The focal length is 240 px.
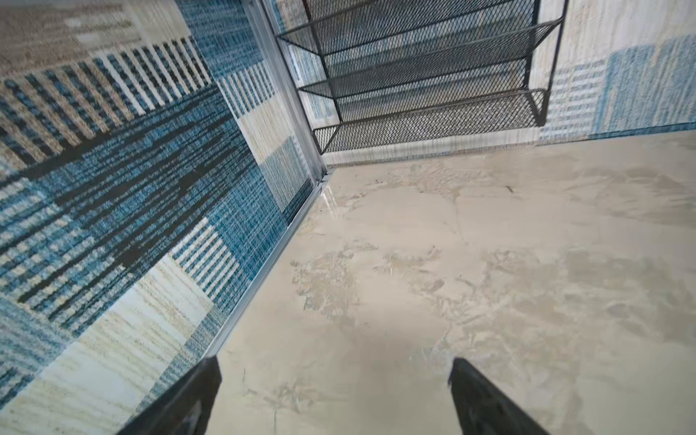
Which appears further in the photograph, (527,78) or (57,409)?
(527,78)

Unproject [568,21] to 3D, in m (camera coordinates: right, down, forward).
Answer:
(0.327, -0.251, 0.343)

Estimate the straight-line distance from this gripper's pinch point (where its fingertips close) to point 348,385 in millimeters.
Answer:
158

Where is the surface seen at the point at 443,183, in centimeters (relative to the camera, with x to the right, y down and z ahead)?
(15.8, -3.9, 36.3)

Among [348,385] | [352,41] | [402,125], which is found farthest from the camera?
[402,125]

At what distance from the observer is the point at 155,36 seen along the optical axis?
29.7cm

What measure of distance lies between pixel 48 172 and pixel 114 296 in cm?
13.3

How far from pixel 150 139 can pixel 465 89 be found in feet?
1.610

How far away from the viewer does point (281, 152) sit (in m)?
0.493

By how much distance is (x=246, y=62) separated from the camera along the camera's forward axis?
412mm

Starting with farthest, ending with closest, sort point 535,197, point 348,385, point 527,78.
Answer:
point 527,78
point 535,197
point 348,385

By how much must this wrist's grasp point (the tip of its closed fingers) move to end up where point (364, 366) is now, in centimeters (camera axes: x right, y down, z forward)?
(2.5, 8.4, 13.1)

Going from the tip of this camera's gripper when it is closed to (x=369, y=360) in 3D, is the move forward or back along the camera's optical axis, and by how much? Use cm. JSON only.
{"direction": "forward", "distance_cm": 13.3}

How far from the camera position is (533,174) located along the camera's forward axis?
31.8 cm

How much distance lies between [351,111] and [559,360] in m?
0.480

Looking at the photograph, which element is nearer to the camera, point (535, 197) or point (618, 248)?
point (618, 248)

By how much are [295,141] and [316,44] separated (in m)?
0.176

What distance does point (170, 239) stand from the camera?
1.045 feet

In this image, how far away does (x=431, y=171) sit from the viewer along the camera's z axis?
0.393 meters

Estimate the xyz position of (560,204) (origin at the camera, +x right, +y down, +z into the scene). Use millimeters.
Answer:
(252, -7, 274)

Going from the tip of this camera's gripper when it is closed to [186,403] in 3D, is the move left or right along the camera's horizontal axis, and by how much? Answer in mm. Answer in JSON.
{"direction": "left", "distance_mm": 45}

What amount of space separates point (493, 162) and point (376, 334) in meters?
0.289

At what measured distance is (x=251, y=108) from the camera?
42.4cm

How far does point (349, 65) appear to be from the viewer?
0.479 m

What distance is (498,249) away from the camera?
0.262m

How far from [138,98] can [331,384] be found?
360 mm

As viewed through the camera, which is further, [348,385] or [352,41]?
[352,41]
